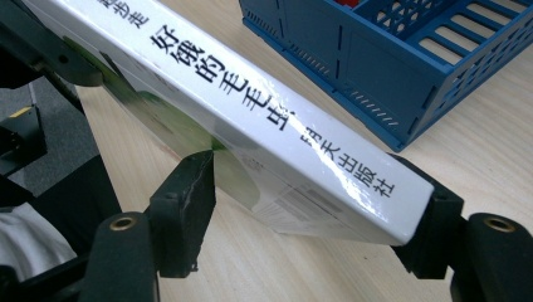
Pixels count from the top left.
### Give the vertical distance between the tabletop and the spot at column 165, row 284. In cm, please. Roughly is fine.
0 cm

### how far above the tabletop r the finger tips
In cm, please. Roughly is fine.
13 cm

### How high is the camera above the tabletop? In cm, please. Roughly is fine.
23 cm

